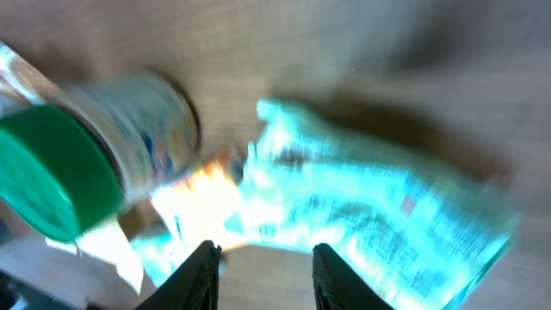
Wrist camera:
1. please estimate depth for the green bottle cap
Give it in centimetres.
10.7 cm.
2. Checking alignment with the green bottle cap: does the arm go left or right?
Left.
